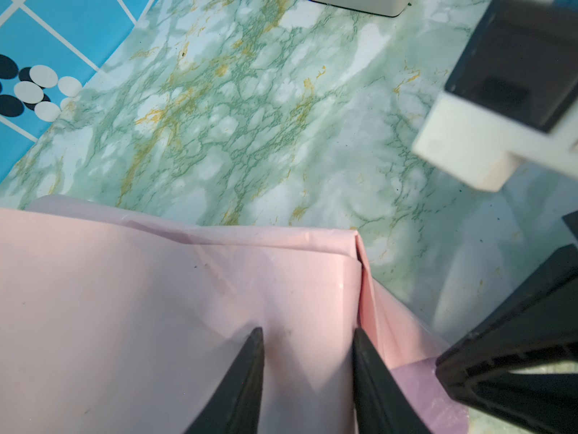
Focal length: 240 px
### Say the depth of point (x=116, y=107).
11.3 inches.

### Does the gap between the lens and point (x=510, y=399) exceed 2 inches? Answer yes or no.
Yes.

### What's the range from the camera to point (x=566, y=65)?
2.0 inches.

